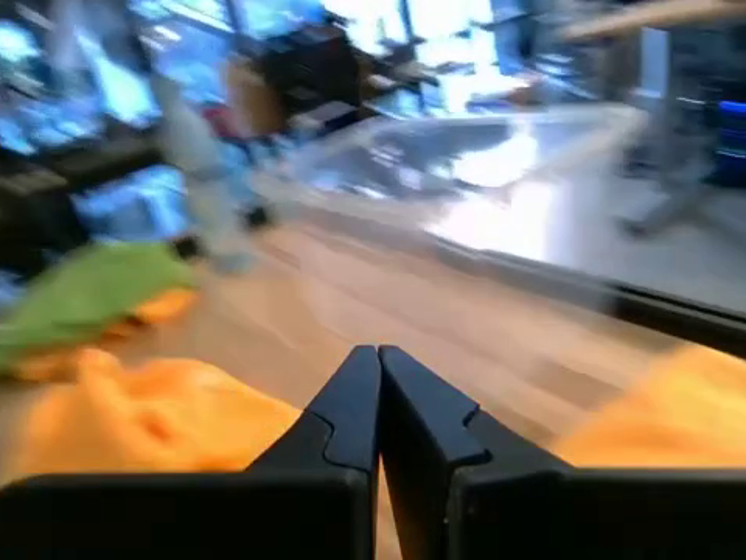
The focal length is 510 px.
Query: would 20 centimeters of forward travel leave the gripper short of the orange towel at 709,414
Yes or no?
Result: no
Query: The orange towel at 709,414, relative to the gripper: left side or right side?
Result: right
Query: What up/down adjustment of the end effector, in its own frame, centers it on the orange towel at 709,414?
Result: 7.8 centimeters down
